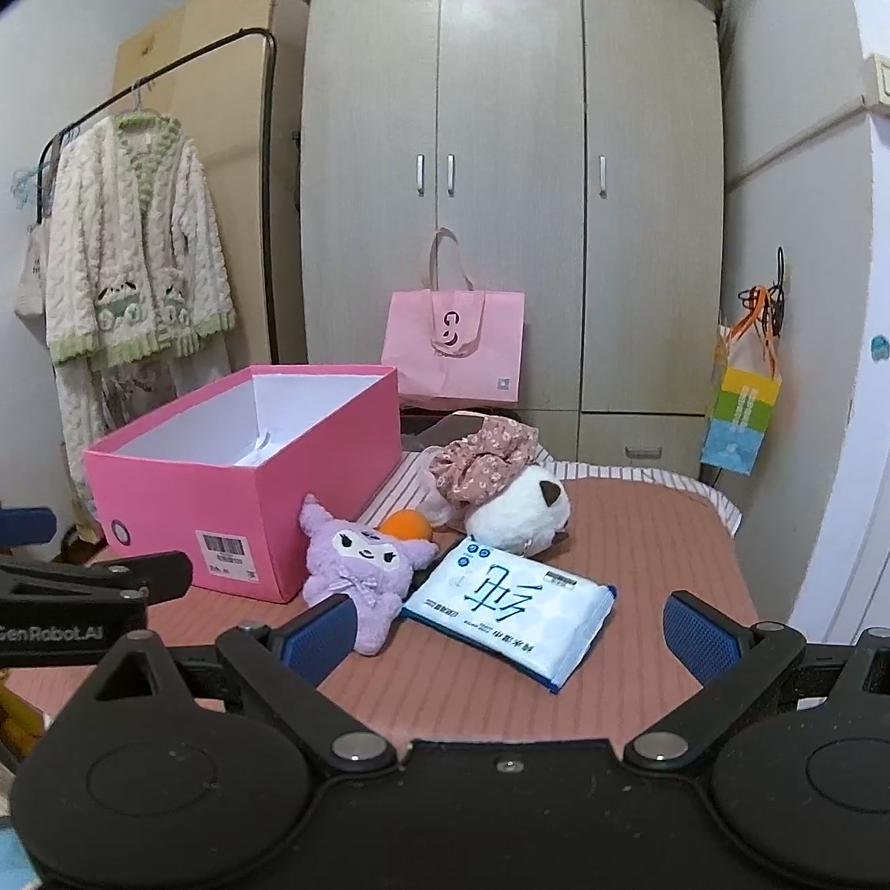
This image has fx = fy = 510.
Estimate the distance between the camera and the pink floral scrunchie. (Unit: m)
Around 0.402 meters.
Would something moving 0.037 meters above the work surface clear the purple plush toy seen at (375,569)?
No
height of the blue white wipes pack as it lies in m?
Its top is 0.033 meters up.
